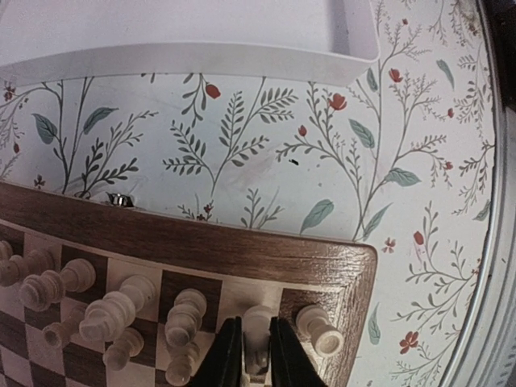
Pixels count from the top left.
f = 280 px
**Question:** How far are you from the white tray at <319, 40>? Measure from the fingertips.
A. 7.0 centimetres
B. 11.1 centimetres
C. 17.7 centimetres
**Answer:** C. 17.7 centimetres

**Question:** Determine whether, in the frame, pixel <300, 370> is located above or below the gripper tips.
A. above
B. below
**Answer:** B. below

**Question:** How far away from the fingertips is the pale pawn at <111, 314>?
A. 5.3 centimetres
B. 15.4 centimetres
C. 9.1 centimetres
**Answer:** A. 5.3 centimetres

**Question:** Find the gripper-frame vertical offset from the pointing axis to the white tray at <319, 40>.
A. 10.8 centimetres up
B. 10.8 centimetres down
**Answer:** A. 10.8 centimetres up

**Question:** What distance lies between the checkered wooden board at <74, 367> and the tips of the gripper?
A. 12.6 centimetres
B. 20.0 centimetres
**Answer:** A. 12.6 centimetres

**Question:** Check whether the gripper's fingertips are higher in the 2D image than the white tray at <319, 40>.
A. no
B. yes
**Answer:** A. no

